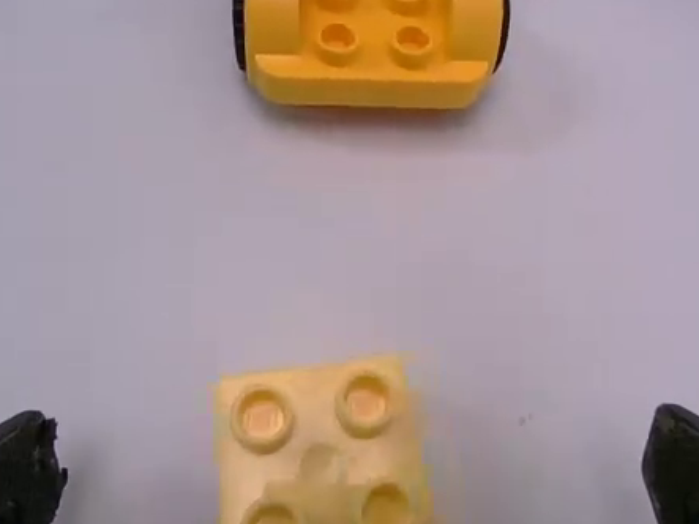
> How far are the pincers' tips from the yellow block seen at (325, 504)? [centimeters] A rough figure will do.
Something like 1 cm.
